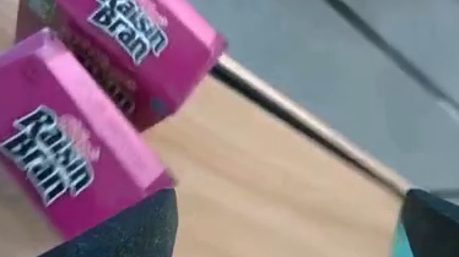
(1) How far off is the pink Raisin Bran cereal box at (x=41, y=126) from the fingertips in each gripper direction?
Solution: left 81 millimetres; up 14 millimetres; forward 26 millimetres
